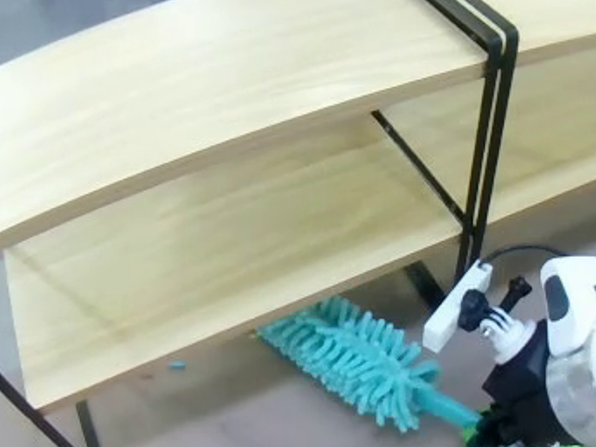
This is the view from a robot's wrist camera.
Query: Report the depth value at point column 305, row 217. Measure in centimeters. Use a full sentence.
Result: Along the camera's viewing axis, point column 305, row 217 is 57.0 centimeters out.
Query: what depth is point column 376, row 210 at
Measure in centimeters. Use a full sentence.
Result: Point column 376, row 210 has a depth from the camera of 56.5 centimeters.
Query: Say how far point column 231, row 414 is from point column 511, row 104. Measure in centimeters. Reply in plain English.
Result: Straight-line distance, point column 231, row 414 to point column 511, row 104: 44.2 centimeters.
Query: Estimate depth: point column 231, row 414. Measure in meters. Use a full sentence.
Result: Point column 231, row 414 sits 0.618 meters from the camera.
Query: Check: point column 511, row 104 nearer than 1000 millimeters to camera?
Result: Yes.
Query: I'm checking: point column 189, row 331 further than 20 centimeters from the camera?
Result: Yes.
